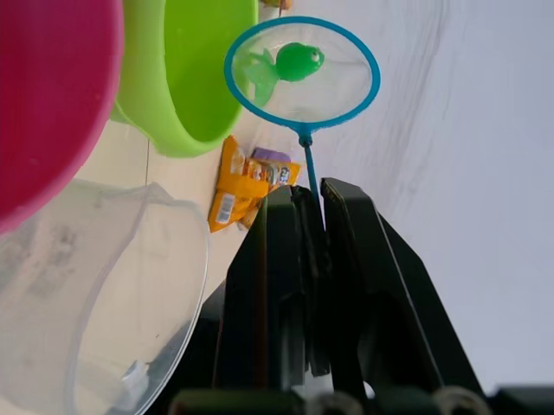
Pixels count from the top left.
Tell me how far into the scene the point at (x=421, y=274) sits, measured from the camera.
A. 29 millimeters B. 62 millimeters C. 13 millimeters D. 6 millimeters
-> B.
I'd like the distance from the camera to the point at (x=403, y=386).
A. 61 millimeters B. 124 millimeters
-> A.
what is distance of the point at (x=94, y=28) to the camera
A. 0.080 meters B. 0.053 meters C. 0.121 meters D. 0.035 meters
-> C.
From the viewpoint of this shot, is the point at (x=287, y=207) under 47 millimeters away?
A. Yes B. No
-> B.
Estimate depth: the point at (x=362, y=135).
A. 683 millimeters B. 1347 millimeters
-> A.
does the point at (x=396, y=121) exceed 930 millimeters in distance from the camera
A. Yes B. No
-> B.
